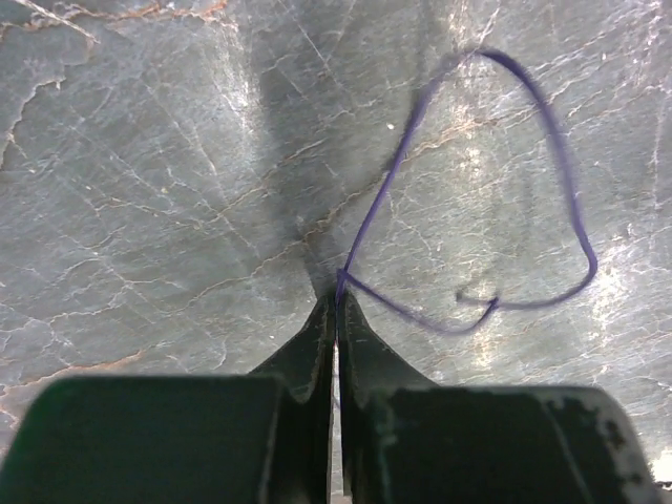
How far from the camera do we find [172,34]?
0.321 ft

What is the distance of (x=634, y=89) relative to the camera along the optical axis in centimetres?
10.9

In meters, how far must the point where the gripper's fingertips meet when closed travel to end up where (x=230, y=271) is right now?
0.039

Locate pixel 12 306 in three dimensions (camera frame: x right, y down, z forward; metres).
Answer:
(-0.120, 0.019, 0.148)

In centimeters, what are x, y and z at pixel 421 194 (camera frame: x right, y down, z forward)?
(2.4, -1.8, 12.5)

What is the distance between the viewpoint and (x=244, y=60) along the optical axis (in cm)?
10.2

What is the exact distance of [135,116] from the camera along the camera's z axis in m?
0.109

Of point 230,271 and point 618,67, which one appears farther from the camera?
point 230,271

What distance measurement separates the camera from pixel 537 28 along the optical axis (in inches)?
3.91

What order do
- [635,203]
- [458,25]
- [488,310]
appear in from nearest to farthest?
1. [458,25]
2. [635,203]
3. [488,310]

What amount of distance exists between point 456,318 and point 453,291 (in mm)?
14

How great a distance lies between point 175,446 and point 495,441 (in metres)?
0.024

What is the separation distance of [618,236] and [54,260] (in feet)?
0.621

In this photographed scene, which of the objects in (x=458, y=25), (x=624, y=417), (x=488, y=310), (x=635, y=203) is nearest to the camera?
(x=624, y=417)

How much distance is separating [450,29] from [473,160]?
36 mm

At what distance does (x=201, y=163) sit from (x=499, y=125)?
0.085 metres

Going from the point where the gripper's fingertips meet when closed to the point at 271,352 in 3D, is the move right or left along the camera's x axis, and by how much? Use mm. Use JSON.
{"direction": "left", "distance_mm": 26}

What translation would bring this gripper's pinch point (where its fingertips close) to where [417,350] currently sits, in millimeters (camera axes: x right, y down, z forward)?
(33, 20, 18)

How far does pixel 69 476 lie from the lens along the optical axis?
0.029 m

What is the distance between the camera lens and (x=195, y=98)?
10.7cm

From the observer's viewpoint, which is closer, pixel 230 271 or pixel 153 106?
pixel 153 106

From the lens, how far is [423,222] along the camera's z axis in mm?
131

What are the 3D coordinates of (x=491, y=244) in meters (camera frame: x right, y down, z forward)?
(0.050, -0.003, 0.137)

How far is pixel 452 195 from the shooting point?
0.126m

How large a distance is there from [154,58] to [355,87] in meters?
0.050

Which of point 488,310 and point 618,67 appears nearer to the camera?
point 618,67

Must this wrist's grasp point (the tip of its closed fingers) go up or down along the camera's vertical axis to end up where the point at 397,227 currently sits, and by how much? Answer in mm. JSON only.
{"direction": "up", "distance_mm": 28}
